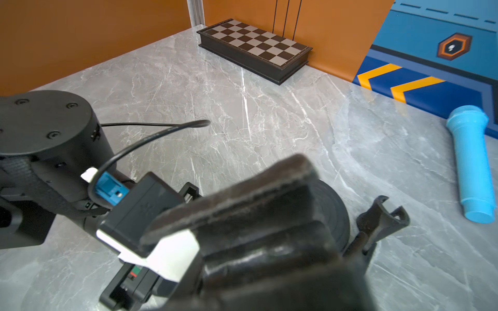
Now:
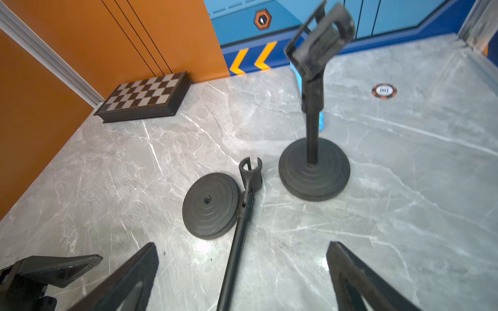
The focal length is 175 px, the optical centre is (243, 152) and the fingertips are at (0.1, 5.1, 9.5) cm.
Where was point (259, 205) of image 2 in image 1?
[371, 260]
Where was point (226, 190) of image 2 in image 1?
[336, 213]
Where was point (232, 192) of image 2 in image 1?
[344, 220]
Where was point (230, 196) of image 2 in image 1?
[340, 224]
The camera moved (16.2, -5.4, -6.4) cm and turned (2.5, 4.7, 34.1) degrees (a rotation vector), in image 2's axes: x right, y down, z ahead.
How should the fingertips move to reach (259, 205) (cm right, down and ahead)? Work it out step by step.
Same point in image 1: (371, 260)
Lens distortion: small
Without the rotation = (371, 260) rotated by (-2.5, -4.7, -34.1) degrees = (390, 180)
Disparity in x = 390 - 259 = 131 px
Pixels from centre = 390 - 243 = 147 px
Depth = (focal length · move right - pixels from centre · move ahead) / disparity = (175 · 16.2 - 147 · (-6.4)) / 131 = (2835 - (-940.8)) / 131 = 3775.8 / 131 = 28.8 cm
Right of the camera ≈ 2.6 cm
Down from the camera ≈ 8.2 cm
From the fingertips = (right, down, depth) - fingertips = (2.6, 8.2, 28.8) - (0.1, 5.1, 9.5) = (2.5, 3.1, 19.3) cm
Between the fingers? no
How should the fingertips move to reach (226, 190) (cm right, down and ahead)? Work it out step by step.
Same point in image 1: (336, 213)
Lens distortion: small
Without the rotation = (336, 213) rotated by (-2.5, -4.7, -34.1) degrees = (339, 162)
Disparity in x = 339 - 226 = 113 px
Pixels from centre = 339 - 243 = 96 px
Depth = (focal length · move right - pixels from centre · move ahead) / disparity = (175 · 16.2 - 96 · (-6.4)) / 113 = (2835 - (-614.4)) / 113 = 3449.4 / 113 = 30.5 cm
Right of the camera ≈ -3.1 cm
Down from the camera ≈ 6.3 cm
From the fingertips = (right, down, depth) - fingertips = (-3.1, 6.3, 30.5) - (0.1, 5.1, 9.5) = (-3.2, 1.2, 21.0) cm
Between the fingers? no
